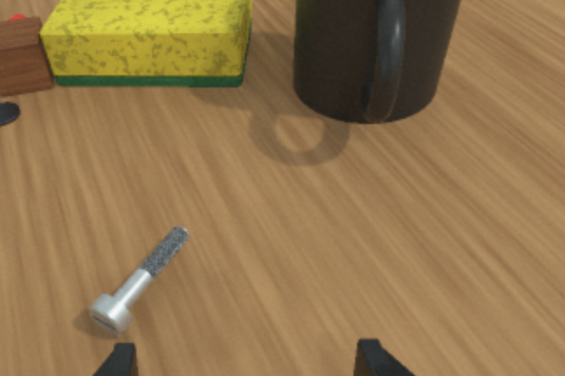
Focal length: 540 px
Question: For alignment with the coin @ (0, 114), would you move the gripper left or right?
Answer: Left.

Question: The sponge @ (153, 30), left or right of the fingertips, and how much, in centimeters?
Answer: Left 3.8 cm.

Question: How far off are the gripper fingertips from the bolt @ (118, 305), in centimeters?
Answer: About 5.8 cm.

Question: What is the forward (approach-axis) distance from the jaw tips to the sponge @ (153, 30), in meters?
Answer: About 0.175 m.

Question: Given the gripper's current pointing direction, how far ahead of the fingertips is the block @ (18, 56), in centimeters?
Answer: About 18.4 cm.

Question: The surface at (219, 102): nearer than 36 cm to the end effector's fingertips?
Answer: Yes.

